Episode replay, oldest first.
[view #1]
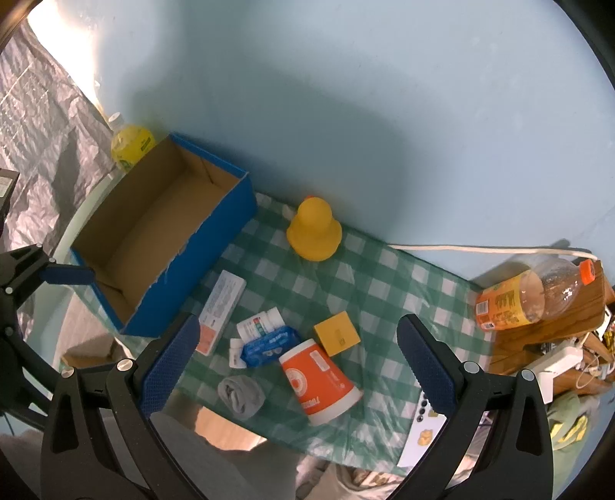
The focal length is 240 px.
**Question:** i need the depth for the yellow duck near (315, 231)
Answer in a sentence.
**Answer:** The yellow duck near (315, 231) sits 34.6 cm from the camera.

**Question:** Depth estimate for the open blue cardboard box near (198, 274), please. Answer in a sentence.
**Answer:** The distance between the lens and the open blue cardboard box near (198, 274) is 35.5 cm.

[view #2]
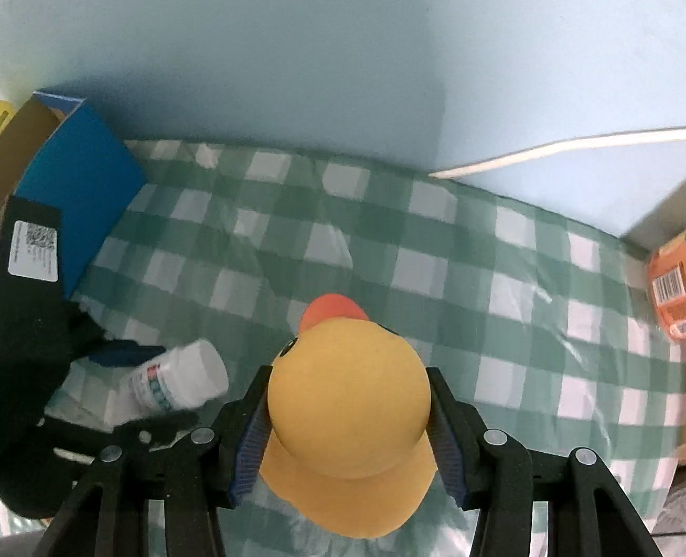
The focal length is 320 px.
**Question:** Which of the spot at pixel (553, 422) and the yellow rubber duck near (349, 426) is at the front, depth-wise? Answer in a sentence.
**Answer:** Between the spot at pixel (553, 422) and the yellow rubber duck near (349, 426), the one closer to the camera is the yellow rubber duck near (349, 426).

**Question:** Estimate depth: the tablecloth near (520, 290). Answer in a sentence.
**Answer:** Measured from the camera, the tablecloth near (520, 290) is 19.5 cm away.

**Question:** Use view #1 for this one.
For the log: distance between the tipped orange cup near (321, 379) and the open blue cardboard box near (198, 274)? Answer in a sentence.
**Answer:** The distance of the tipped orange cup near (321, 379) from the open blue cardboard box near (198, 274) is about 24.5 cm.

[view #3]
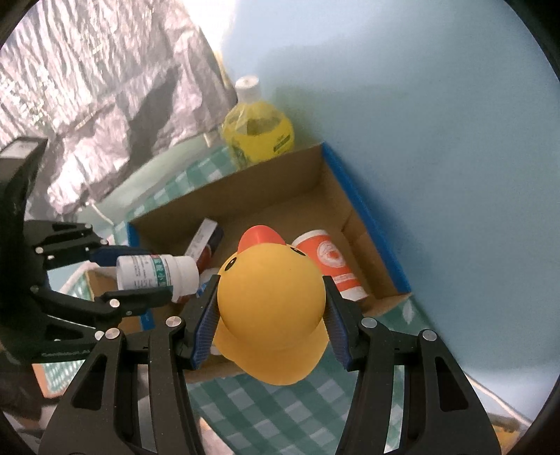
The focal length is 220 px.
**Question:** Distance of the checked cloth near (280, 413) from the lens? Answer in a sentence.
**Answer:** From the viewpoint of this photo, the checked cloth near (280, 413) is 21.3 cm away.

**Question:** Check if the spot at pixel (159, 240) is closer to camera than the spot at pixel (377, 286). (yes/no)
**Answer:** no

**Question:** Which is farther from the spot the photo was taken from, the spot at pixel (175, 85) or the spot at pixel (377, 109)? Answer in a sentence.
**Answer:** Given the spot at pixel (175, 85) and the spot at pixel (377, 109), the farther one from the lens is the spot at pixel (175, 85).

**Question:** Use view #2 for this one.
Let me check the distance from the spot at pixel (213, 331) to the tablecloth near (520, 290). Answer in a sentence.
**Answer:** The direct distance between the spot at pixel (213, 331) and the tablecloth near (520, 290) works out to 20.2 cm.

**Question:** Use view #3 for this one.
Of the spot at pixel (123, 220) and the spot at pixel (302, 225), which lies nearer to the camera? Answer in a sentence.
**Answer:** When the spot at pixel (123, 220) and the spot at pixel (302, 225) are compared by distance to the camera, the closer is the spot at pixel (302, 225).

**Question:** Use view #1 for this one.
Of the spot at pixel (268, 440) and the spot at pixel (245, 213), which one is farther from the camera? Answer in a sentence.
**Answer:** Of the spot at pixel (245, 213) and the spot at pixel (268, 440), the one sitting further away is the spot at pixel (245, 213).

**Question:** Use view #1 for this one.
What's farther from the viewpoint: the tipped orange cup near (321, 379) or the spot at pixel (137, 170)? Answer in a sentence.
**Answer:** Depth comparison of the tipped orange cup near (321, 379) and the spot at pixel (137, 170): the farther is the spot at pixel (137, 170).

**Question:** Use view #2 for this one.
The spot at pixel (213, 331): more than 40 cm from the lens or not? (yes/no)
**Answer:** no

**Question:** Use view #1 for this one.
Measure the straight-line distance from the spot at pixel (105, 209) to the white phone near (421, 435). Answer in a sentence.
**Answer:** As the crow flies, the spot at pixel (105, 209) to the white phone near (421, 435) is 68.5 cm.

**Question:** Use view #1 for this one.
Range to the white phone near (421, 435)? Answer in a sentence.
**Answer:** The distance from the camera to the white phone near (421, 435) comes out to 27.1 cm.

